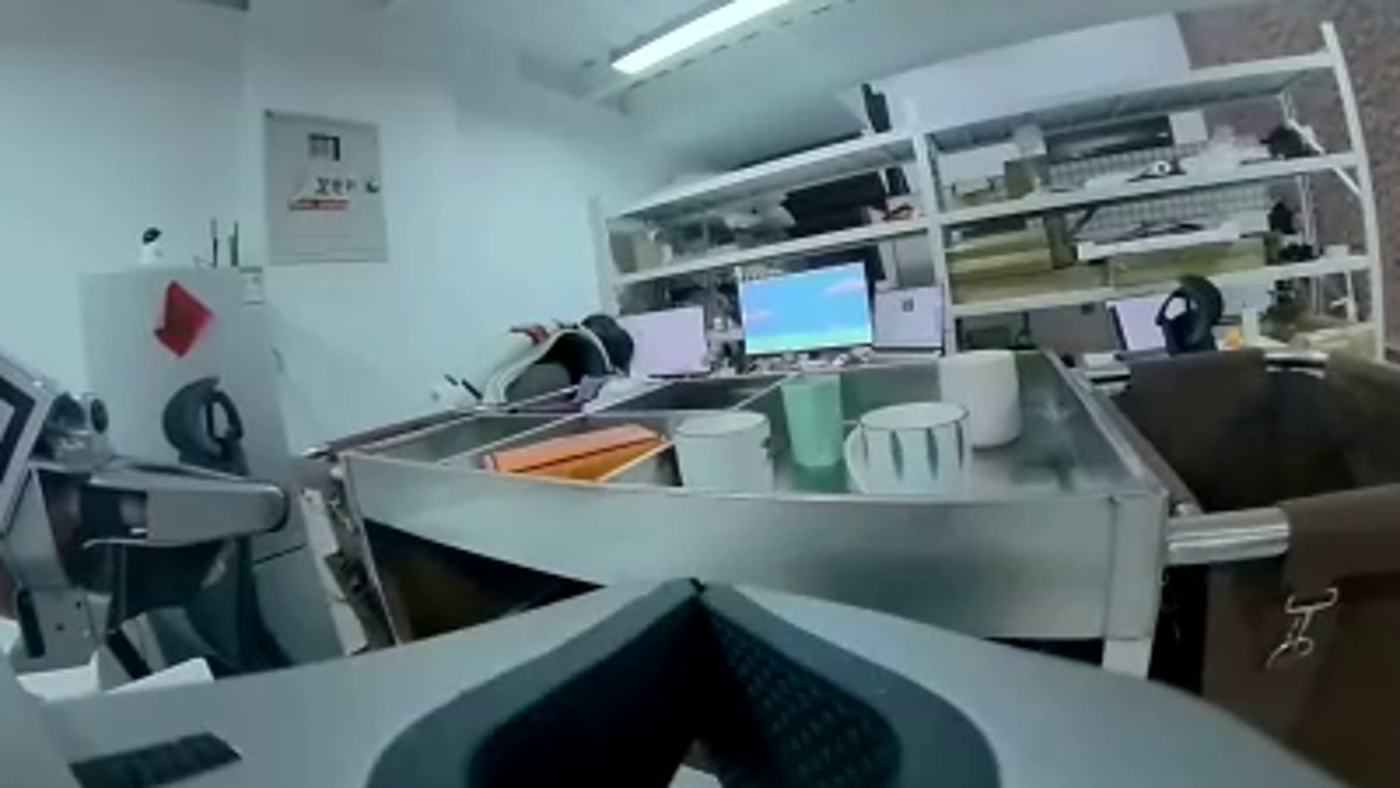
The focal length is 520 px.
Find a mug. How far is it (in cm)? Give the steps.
Position in the image: (729, 443)
Edges: (677, 451), (768, 451)
Apparent size = 768 - 677 = 91 px
Real size ≈ 7.0 cm
Depth = focal length × real size / apparent size = 520 × 7.0 / 91 = 40.0 cm
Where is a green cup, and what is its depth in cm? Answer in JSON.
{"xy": [813, 401], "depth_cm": 54.7}
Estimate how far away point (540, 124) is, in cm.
298.7
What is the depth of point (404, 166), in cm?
203.7
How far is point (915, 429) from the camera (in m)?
0.322
